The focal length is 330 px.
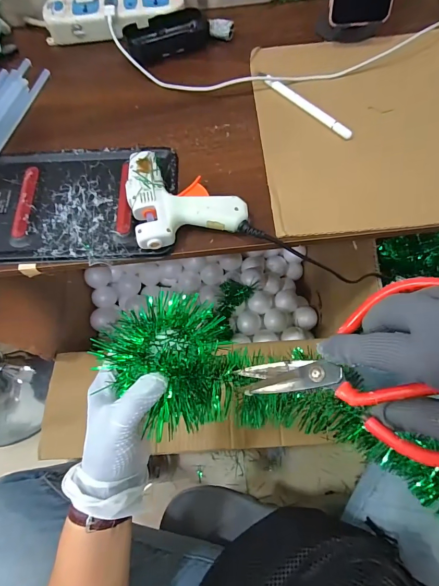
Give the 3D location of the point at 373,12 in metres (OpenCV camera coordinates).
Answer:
(0.189, -0.343, 0.410)

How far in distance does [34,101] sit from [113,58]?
120mm

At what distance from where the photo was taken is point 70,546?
26.2 centimetres

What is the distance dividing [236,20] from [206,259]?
1.557 feet

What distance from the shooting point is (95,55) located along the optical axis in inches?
18.07

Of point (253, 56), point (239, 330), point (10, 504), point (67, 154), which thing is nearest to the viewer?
point (10, 504)

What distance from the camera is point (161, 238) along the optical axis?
1.054 ft

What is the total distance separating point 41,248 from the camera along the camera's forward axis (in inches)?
13.56

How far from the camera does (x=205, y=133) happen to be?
402 mm

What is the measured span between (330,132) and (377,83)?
0.330ft

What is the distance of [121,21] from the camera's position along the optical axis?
17.44 inches

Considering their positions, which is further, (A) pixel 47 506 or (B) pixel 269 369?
(A) pixel 47 506

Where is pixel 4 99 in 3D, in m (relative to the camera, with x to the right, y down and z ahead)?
(-0.271, -0.244, 0.424)

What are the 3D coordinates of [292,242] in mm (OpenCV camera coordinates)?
(76, -52, 343)

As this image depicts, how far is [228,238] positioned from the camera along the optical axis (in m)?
0.34

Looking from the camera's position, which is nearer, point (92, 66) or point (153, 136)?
point (153, 136)

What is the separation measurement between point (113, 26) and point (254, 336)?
0.60 m

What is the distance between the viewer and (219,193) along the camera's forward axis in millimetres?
364

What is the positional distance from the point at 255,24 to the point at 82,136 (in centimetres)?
29.1

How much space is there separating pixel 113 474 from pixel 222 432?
0.32 m

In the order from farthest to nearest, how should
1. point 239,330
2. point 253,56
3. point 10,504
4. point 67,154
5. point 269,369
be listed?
point 239,330 > point 253,56 > point 67,154 > point 10,504 > point 269,369

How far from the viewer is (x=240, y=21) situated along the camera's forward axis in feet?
1.55

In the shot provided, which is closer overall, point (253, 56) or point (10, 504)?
point (10, 504)
